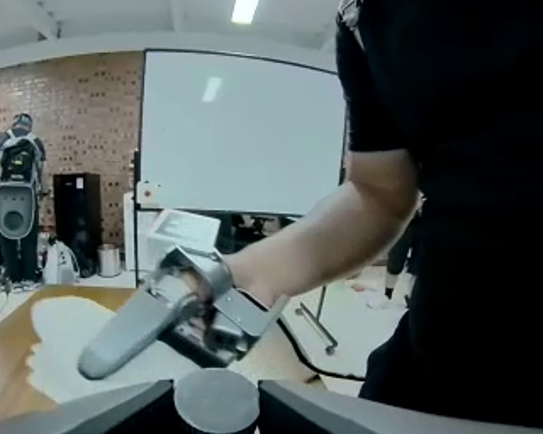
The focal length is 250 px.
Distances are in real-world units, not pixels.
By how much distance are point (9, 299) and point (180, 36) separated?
133.24 inches

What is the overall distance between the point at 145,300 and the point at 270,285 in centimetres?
13.4

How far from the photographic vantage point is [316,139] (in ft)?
5.171

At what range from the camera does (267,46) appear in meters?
3.123

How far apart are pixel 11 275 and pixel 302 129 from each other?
263.5 centimetres

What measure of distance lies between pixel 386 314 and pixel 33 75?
15.486 feet

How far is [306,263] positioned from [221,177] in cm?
121.7

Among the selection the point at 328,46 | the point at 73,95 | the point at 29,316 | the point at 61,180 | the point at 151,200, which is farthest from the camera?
the point at 328,46

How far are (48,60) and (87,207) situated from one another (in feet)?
6.782

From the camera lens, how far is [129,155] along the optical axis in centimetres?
271.5

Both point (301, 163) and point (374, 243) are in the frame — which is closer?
point (374, 243)

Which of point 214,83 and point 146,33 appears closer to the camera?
point 214,83

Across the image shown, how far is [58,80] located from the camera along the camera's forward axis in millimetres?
2318

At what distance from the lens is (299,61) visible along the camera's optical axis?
3271mm

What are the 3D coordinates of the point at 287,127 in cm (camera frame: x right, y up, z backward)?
(10.1, 52.1, -151.4)

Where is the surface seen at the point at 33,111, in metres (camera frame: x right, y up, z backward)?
(-2.757, 1.437, -2.233)

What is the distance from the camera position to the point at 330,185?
163.3 cm

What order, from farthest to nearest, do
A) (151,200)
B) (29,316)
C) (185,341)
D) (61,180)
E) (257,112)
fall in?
(61,180), (257,112), (151,200), (29,316), (185,341)

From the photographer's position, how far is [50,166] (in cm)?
237.0

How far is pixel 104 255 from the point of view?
2.241 m

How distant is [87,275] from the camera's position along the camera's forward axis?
2153 millimetres

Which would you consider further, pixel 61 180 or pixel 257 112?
pixel 61 180

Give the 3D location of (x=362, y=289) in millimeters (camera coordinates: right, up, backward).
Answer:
(998, -751, -2696)
